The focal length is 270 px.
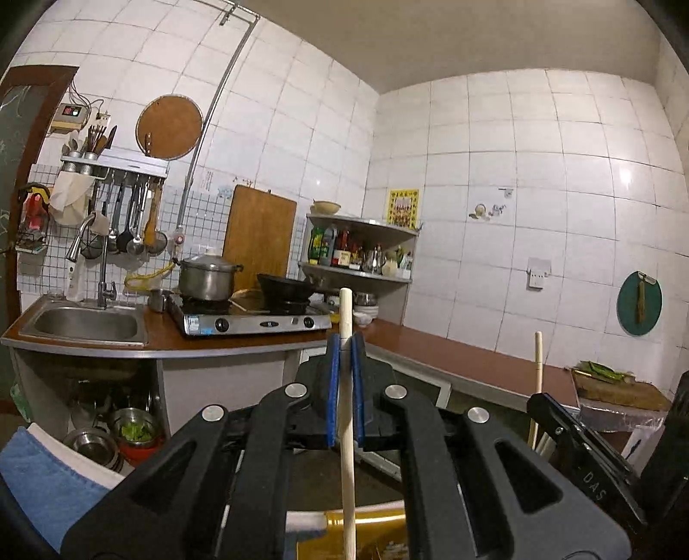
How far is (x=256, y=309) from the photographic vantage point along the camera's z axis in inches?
44.24

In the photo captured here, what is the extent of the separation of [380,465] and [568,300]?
51.91 inches

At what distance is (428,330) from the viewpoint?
1.632 metres

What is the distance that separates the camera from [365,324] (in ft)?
5.224

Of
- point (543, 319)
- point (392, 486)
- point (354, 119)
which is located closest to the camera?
point (392, 486)

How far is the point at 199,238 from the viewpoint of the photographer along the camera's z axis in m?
1.229

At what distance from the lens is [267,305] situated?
4.094 feet

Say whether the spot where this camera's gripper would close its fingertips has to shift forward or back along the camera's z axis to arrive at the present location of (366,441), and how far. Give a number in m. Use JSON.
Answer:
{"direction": "back", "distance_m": 0.069}

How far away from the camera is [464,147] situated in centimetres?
153.4

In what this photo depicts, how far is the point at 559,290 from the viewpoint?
1094 millimetres

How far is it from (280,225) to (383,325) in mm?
901

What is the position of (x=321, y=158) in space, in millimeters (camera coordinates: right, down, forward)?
(-155, -811, 1737)

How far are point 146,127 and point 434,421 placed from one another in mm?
1495

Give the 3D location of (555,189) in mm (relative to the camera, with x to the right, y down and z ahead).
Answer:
(1219, -491, 1119)

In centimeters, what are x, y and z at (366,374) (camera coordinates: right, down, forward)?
(0.7, 3.3, 8.5)

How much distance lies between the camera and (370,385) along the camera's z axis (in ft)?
0.262

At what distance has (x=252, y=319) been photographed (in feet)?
3.224

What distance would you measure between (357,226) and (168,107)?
135.0 cm

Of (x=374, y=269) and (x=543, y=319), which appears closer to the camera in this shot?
(x=543, y=319)

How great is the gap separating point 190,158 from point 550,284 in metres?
2.014

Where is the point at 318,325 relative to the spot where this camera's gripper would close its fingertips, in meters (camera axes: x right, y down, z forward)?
(-0.121, 0.202, 1.090)

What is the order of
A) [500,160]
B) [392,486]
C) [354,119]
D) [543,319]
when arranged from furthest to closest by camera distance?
[354,119], [500,160], [543,319], [392,486]

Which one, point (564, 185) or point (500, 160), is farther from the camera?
point (500, 160)

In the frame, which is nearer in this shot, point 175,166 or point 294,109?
point 175,166

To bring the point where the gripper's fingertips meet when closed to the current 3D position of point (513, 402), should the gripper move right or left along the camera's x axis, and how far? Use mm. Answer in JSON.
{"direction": "right", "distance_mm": 620}

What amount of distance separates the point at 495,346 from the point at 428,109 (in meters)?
1.770

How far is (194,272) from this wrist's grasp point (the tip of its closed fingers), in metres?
0.975
